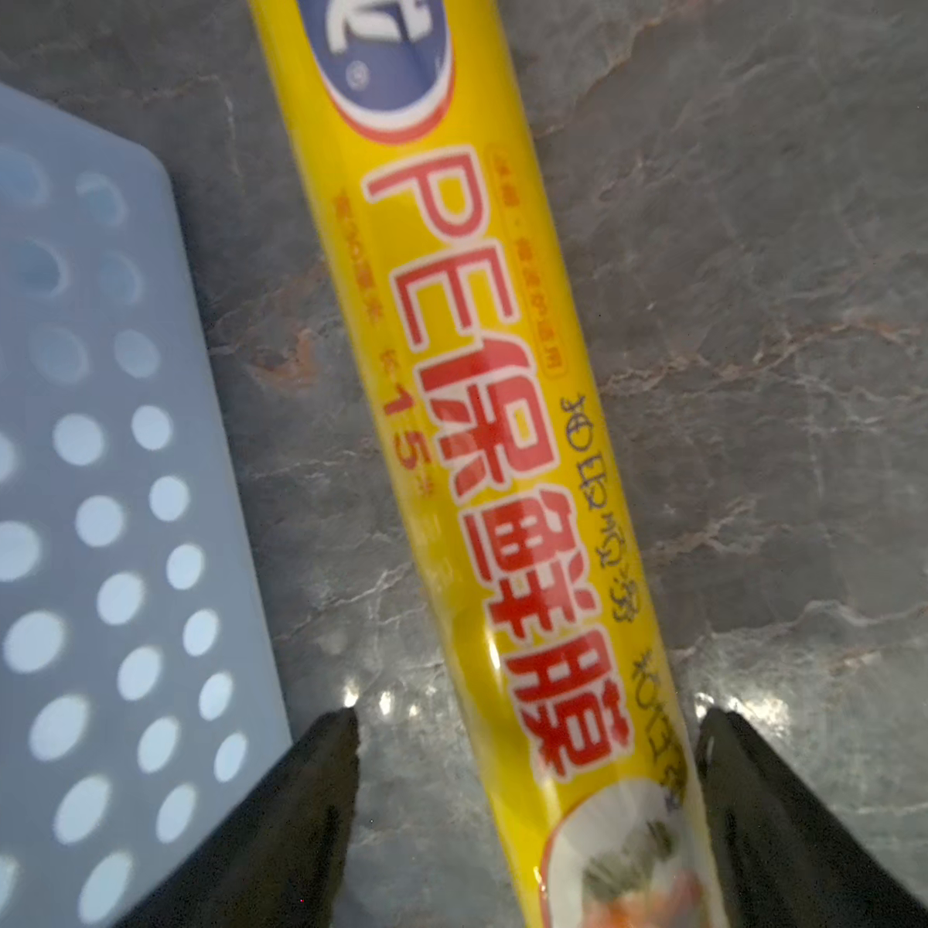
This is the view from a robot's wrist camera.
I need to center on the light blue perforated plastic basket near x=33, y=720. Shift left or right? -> Confirmed: left.
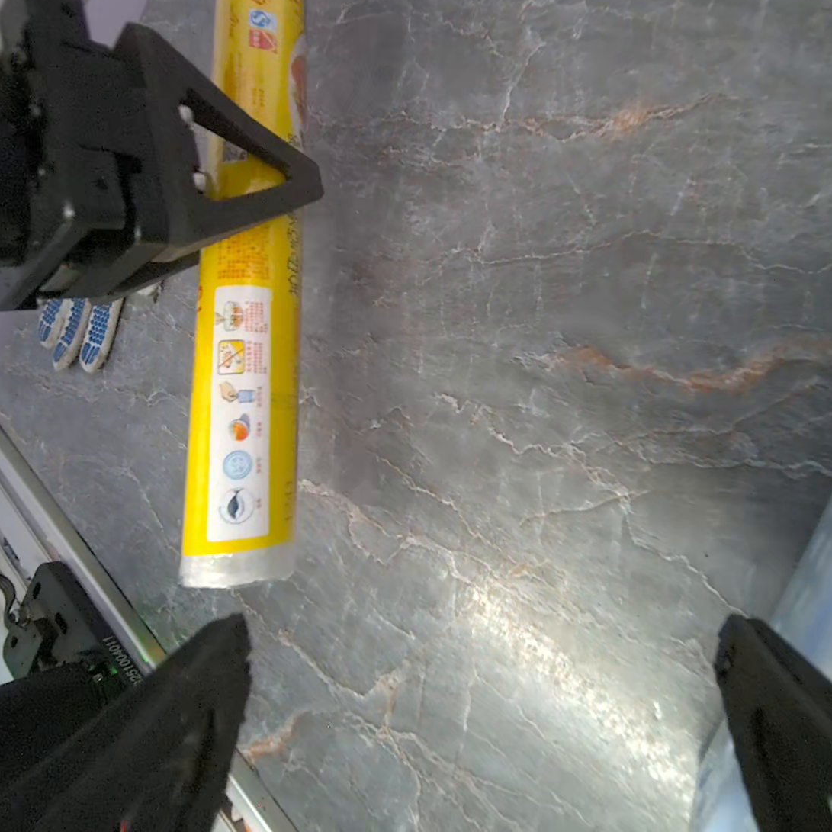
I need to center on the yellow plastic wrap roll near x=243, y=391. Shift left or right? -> Confirmed: left.
